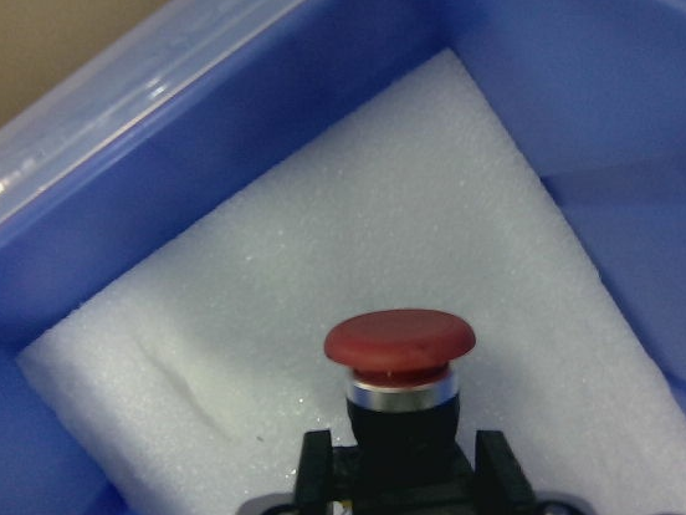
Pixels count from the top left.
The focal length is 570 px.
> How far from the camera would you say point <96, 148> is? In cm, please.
roughly 14.3 centimetres
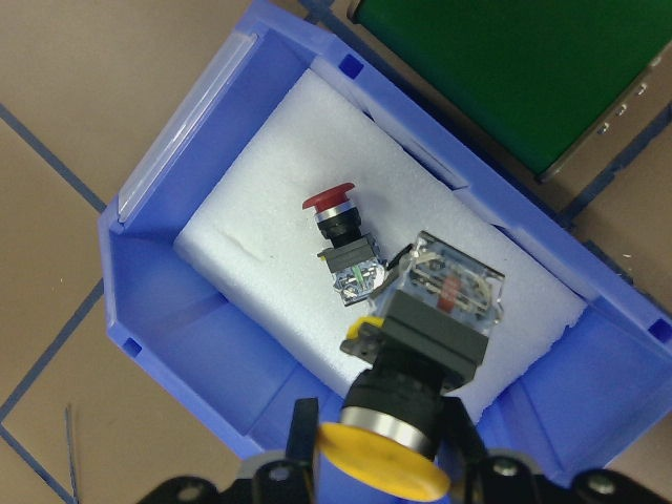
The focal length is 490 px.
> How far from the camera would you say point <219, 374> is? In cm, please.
roughly 29.8 centimetres
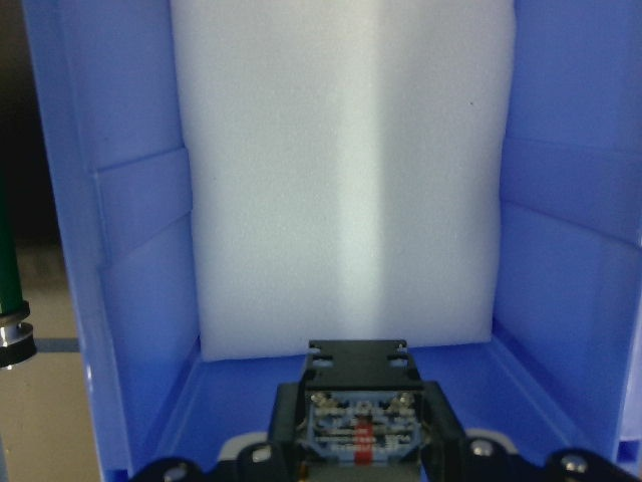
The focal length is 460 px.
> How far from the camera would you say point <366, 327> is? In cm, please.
roughly 29.0 centimetres
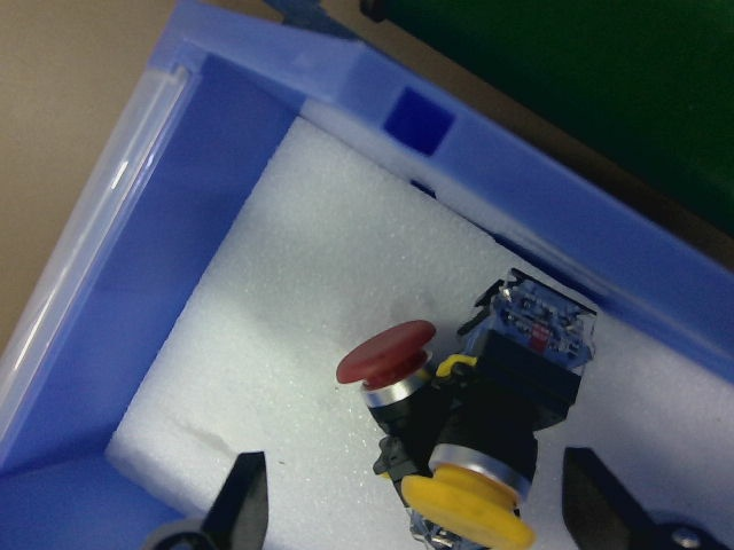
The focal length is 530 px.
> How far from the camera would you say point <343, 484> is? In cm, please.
roughly 21.2 centimetres
